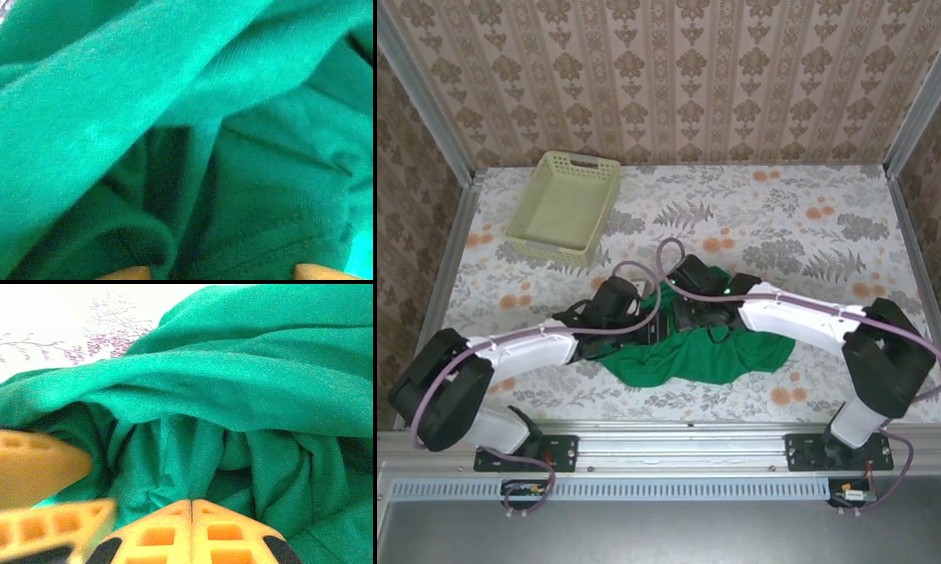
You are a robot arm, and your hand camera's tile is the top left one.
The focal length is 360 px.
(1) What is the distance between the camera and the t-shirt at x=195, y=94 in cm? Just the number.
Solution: 7.8
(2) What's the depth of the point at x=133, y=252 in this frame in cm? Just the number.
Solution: 8.5
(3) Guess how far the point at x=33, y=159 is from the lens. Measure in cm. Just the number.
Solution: 6.3
